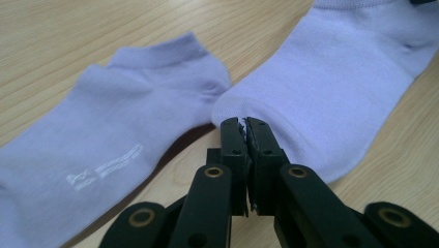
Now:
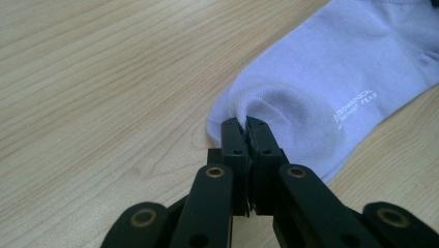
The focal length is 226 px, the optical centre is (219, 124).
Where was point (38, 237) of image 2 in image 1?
out of view
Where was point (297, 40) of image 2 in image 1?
[277, 69]
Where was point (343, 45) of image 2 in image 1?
[324, 72]
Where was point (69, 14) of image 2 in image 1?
[57, 55]
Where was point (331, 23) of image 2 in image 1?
[311, 49]
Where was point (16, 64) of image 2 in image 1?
[4, 107]
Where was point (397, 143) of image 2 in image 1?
[385, 169]
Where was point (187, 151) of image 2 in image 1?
[169, 188]
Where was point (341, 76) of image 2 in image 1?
[323, 103]
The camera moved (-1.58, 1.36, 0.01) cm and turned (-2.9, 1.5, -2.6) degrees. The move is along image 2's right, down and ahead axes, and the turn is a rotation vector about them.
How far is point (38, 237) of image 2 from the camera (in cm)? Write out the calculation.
Match in image 1: out of view, so can't triangulate
Estimated depth ~ 11.3 cm
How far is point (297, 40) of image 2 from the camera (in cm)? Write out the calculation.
Match in image 1: (277, 69)
Lens distortion: small
Corrected for the turn = (277, 69) rotated by (2.9, -1.5, 2.6) degrees = (274, 60)
Parallax in x = 274 - 297 = -23 px
Pixels from centre = 274 - 219 = 55 px
Depth = (focal length * move right - pixels from centre * move ahead) / parallax = (226 * (-1.58) - 55 * 0.01) / (-23) = (-357.08 - 0.55) / (-23) = -357.63 / (-23) = 15.5 cm
